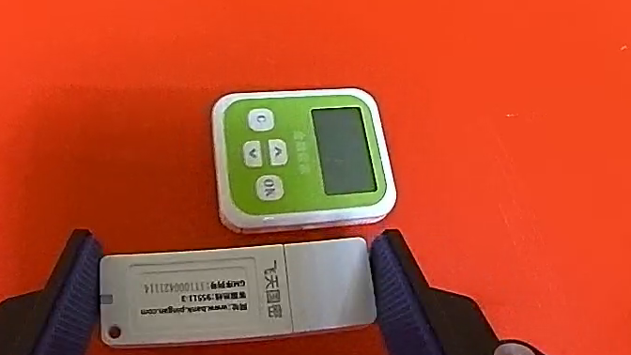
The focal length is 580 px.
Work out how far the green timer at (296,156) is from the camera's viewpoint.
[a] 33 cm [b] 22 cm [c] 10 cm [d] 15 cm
d
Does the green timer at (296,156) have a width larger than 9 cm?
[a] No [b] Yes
a
